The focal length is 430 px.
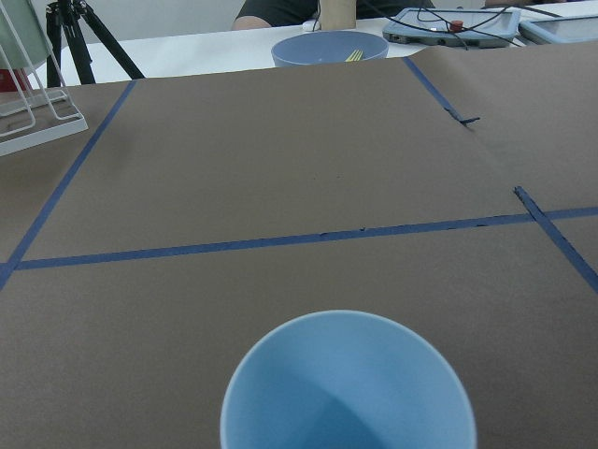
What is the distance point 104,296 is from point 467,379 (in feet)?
0.77

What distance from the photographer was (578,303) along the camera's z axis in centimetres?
26.4

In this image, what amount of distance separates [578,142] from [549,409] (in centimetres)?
29.8

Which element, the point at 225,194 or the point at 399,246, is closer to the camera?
the point at 399,246

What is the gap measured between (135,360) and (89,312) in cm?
5.7

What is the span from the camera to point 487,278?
0.29 metres

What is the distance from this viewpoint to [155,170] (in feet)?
1.40

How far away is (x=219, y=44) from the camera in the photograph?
44.22 inches

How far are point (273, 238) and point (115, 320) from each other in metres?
0.12

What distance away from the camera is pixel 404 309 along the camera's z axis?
0.27 meters

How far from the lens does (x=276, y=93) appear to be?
0.56 m

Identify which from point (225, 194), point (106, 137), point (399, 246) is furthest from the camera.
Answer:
point (106, 137)

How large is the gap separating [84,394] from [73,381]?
1.3cm

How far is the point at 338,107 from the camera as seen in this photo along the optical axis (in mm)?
514

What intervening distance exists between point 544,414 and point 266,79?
20.41 inches

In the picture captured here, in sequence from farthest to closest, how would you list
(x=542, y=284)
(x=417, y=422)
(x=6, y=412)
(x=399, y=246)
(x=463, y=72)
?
(x=463, y=72), (x=399, y=246), (x=542, y=284), (x=6, y=412), (x=417, y=422)

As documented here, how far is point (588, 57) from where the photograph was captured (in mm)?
591

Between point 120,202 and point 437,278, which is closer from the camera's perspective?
point 437,278

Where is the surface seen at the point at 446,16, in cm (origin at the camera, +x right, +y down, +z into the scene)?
(36.5, -52.4, 107.9)

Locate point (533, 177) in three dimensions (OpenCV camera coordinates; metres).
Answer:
(0.202, -0.043, 0.373)

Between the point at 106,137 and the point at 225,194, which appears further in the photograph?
the point at 106,137

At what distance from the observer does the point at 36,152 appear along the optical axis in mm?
476

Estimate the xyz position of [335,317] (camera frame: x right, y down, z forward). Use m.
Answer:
(0.014, 0.035, 0.167)
